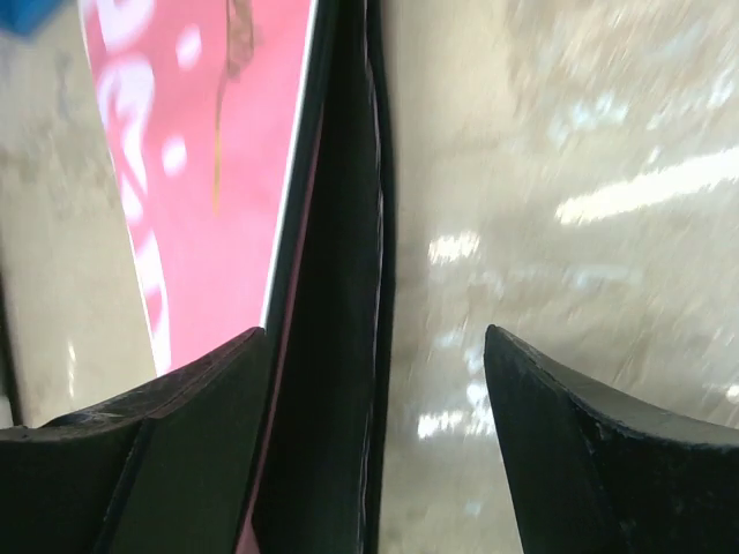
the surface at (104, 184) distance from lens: 36.4cm
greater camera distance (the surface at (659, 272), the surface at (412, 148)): the surface at (412, 148)
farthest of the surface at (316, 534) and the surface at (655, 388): the surface at (316, 534)
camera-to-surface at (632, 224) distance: 17.4cm
